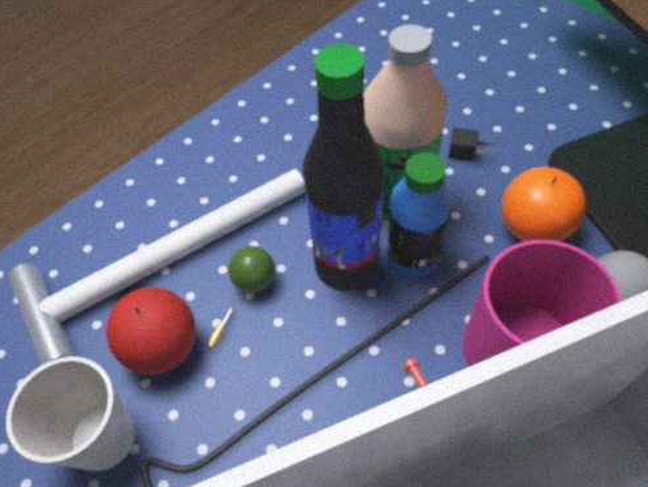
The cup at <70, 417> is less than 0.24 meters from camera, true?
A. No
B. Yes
A. No
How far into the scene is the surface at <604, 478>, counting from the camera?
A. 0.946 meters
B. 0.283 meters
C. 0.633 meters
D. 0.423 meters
D. 0.423 meters
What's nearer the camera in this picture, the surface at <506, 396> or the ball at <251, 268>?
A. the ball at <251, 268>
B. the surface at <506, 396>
B. the surface at <506, 396>
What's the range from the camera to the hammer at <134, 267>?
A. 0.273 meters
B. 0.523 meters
B. 0.523 meters
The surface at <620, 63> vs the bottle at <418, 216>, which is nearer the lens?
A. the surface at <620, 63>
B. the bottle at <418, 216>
B. the bottle at <418, 216>
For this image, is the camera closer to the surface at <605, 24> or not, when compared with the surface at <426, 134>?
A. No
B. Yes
A. No
